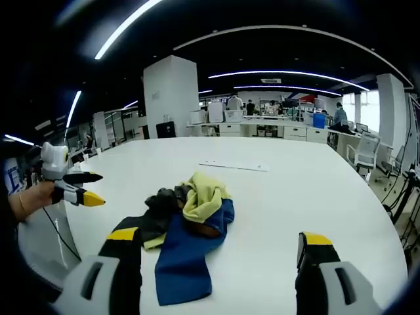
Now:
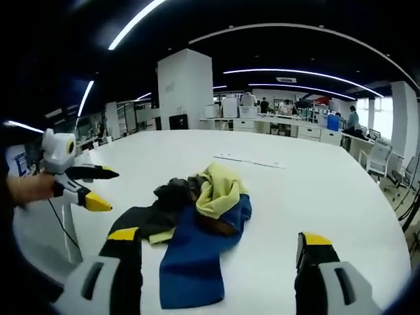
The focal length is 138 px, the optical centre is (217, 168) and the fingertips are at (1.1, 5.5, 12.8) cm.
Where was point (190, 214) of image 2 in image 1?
[178, 220]
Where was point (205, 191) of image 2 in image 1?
[191, 199]
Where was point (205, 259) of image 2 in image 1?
[193, 259]
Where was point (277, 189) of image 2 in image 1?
[260, 192]
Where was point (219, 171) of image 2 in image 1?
[202, 180]
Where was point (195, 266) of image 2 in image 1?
[185, 266]
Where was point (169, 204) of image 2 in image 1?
[159, 212]
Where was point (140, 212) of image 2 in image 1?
[133, 221]
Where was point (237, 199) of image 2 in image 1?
[219, 205]
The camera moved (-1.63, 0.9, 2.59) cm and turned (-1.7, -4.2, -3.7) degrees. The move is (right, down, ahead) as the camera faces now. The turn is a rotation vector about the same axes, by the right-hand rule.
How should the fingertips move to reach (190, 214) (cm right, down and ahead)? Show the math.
Same point in image 1: (178, 220)
Lens distortion: small
Corrected for the turn = (178, 220) rotated by (1.7, 4.2, 3.7) degrees = (186, 212)
Parallax in x = 186 - 190 = -4 px, too small to triangulate
Estimated depth ≈ 23.5 cm
Right of the camera ≈ -4.8 cm
Down from the camera ≈ 8.3 cm
Offset = (right, down, depth) - fingertips = (-4.8, 8.3, 23.5) - (1.1, 5.5, 12.8) = (-5.9, 2.8, 10.7) cm
Would closing now pinch that exact spot? no
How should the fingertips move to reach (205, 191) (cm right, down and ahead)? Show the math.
Same point in image 1: (191, 199)
Lens distortion: small
Corrected for the turn = (191, 199) rotated by (1.7, 4.2, 3.7) degrees = (200, 193)
Parallax in x = 200 - 205 = -5 px, too small to triangulate
Estimated depth ≈ 25.7 cm
Right of the camera ≈ -2.2 cm
Down from the camera ≈ 4.5 cm
Offset = (right, down, depth) - fingertips = (-2.2, 4.5, 25.7) - (1.1, 5.5, 12.8) = (-3.3, -1.0, 12.9) cm
Would closing now pinch that exact spot? no
